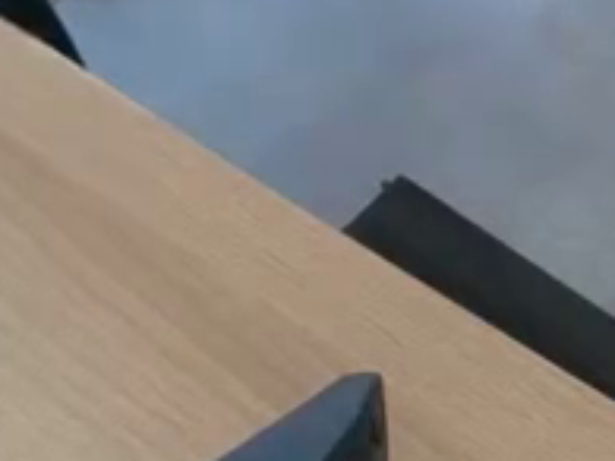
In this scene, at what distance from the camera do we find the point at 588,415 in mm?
281

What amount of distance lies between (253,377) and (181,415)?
22 mm

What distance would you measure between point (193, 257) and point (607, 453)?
138mm

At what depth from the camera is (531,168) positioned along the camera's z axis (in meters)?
1.425

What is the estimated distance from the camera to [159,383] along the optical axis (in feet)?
1.011

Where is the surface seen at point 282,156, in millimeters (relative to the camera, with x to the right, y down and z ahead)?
(-28, -105, 1494)

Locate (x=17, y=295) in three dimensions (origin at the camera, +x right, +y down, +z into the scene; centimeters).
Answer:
(-8.4, 2.0, 33.0)

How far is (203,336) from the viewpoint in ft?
1.029

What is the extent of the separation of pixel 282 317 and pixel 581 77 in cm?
127.8

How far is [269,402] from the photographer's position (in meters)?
0.299

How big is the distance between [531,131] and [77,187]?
118.6 cm

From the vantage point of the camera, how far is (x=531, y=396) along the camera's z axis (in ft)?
0.939

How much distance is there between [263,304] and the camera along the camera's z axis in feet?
1.035

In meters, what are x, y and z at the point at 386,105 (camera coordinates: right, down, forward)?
(0.121, -0.183, 1.515)

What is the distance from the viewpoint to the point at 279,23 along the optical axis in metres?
1.621

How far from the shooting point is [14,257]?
337mm

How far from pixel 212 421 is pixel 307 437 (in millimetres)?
215
